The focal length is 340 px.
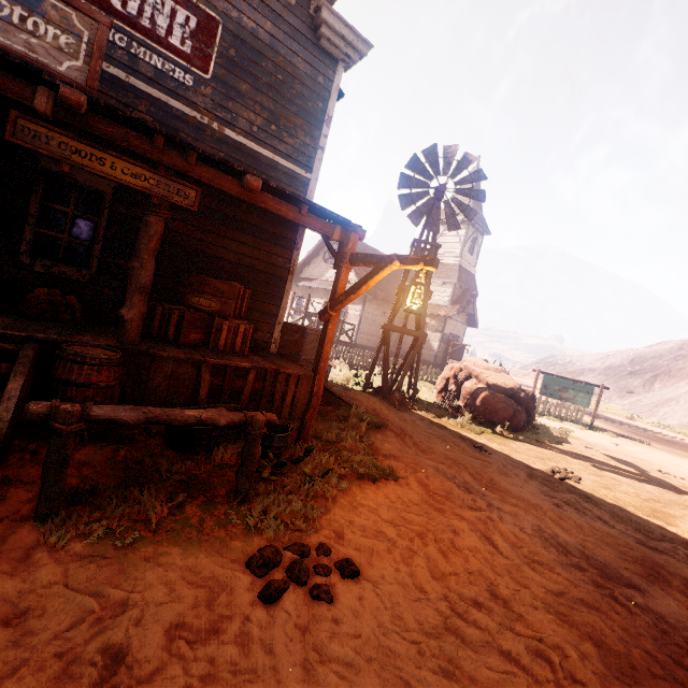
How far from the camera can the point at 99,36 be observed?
3.86 meters

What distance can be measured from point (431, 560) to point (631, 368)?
66084 mm

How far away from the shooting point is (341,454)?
530 centimetres

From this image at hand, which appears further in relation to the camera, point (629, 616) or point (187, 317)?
point (187, 317)

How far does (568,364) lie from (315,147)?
2803 inches

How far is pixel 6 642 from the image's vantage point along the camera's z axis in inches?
69.6

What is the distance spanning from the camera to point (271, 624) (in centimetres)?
224

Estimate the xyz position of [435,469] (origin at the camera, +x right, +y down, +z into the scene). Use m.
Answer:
(1.59, 2.17, 5.96)

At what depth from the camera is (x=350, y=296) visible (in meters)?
4.83

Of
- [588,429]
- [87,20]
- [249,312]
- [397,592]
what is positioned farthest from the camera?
[588,429]

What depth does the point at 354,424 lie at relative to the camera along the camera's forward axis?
6832 mm

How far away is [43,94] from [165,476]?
4183 mm

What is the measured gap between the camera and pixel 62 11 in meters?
3.68

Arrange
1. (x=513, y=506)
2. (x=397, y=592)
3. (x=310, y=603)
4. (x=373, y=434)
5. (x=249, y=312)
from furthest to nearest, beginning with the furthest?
(x=249, y=312) → (x=373, y=434) → (x=513, y=506) → (x=397, y=592) → (x=310, y=603)

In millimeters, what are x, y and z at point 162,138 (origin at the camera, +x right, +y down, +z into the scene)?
(-2221, -2525, 4219)

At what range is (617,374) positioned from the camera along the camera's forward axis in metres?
52.7

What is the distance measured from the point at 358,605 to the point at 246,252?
640 cm

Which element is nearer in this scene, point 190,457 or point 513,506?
point 190,457

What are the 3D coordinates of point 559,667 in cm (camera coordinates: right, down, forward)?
(153, 230, 245)

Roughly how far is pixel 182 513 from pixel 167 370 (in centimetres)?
247

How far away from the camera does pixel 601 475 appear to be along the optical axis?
838cm

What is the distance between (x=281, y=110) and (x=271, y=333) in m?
4.65

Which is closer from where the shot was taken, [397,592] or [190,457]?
[397,592]
